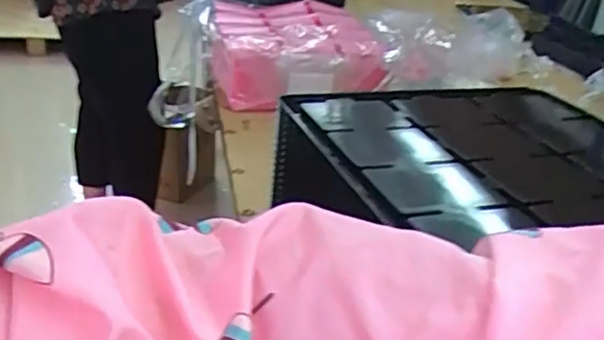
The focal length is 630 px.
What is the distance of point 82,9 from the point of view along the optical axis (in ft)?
5.198

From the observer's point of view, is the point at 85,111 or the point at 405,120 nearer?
the point at 405,120

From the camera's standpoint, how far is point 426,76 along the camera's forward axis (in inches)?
45.96

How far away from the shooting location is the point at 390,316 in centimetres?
22.6

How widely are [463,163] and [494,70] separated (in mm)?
1109

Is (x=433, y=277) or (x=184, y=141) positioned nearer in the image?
(x=433, y=277)

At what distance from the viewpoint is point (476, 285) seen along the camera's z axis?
0.749 ft

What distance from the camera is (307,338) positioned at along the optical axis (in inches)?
9.19

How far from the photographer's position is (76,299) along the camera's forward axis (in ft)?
0.636

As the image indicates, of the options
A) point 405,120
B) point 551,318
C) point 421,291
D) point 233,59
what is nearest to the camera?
point 551,318

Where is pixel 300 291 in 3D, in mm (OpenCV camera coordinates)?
(0, 46, 238)

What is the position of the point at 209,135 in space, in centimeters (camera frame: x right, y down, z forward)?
(-30.8, -11.5, 212.5)

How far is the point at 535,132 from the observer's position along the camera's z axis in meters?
0.611

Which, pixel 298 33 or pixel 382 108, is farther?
pixel 298 33

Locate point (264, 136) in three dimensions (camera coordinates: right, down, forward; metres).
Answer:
(-0.066, -0.059, 1.123)

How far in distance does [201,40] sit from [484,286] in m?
1.271

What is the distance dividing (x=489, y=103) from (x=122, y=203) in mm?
566

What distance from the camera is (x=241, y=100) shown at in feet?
3.737

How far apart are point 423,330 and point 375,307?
1.8 cm

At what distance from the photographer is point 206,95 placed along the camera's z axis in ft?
6.781

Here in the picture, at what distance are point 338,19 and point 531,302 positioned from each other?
118.7 centimetres

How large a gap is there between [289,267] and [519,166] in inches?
15.96

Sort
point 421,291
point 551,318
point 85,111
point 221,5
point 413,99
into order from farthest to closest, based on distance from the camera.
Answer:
1. point 85,111
2. point 221,5
3. point 413,99
4. point 421,291
5. point 551,318
